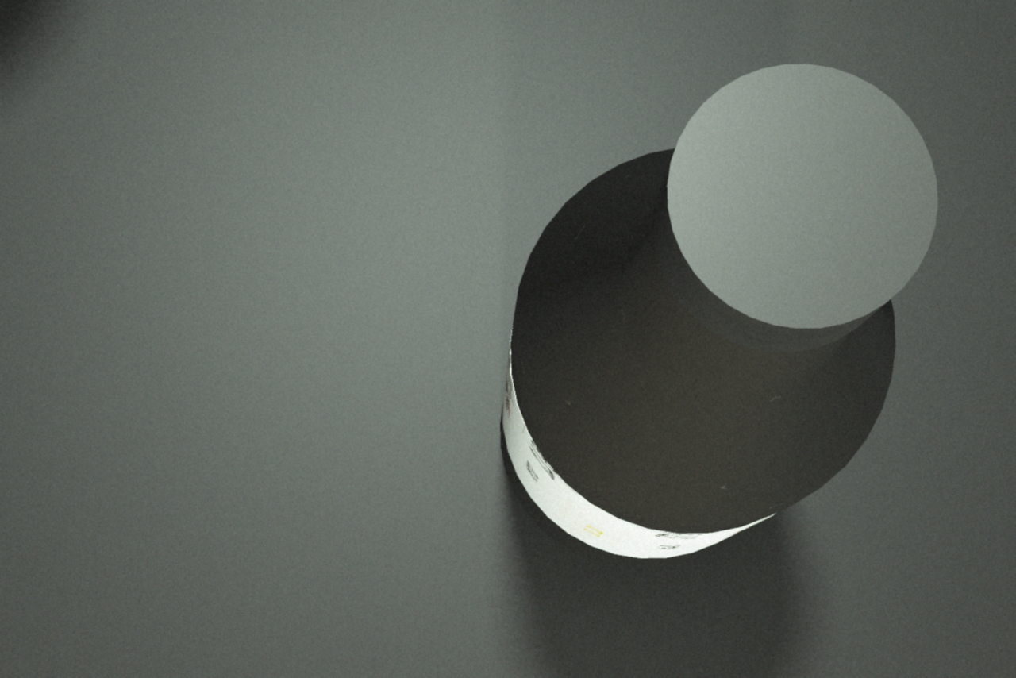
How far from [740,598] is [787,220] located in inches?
9.25

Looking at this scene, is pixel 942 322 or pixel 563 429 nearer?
pixel 563 429

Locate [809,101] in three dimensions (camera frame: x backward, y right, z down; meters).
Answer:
(-0.222, 0.034, -0.026)

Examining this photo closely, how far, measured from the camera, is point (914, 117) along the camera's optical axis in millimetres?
462

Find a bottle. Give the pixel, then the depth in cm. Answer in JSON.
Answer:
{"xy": [716, 318], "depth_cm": 22.8}

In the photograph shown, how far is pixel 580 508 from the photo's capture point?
1.139ft

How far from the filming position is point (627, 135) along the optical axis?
460 mm

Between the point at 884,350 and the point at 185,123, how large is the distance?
0.21m

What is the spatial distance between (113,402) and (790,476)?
199mm

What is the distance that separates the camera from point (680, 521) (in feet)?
1.01

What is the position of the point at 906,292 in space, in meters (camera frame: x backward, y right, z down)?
(-0.455, 0.091, -0.011)

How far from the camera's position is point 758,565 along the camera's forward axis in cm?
44.4

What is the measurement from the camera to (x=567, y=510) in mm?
366

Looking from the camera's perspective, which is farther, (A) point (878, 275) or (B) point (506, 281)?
(B) point (506, 281)

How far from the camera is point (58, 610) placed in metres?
0.44

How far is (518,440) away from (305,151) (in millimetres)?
123

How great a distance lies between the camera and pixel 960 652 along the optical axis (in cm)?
44.2

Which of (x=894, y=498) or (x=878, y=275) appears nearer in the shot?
(x=878, y=275)
